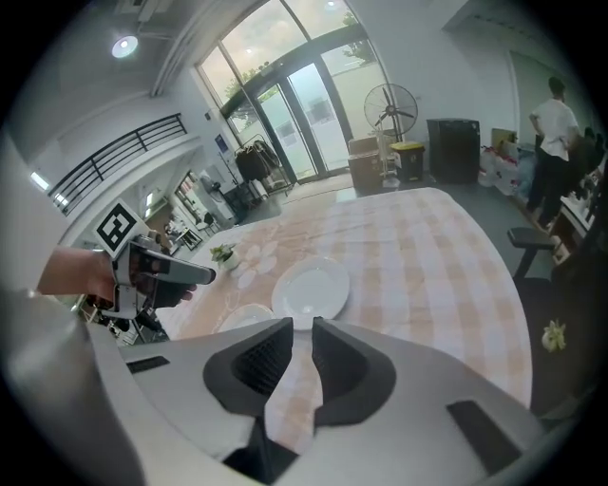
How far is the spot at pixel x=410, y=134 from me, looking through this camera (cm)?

about 157.4 cm

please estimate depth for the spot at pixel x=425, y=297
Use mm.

about 166 mm

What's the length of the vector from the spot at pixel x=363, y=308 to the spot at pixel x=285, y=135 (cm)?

about 358.8 cm

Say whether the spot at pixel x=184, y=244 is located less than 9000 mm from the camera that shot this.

yes

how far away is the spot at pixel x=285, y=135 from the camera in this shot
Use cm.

about 266.6 cm

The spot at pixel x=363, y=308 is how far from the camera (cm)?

about 19.9 cm

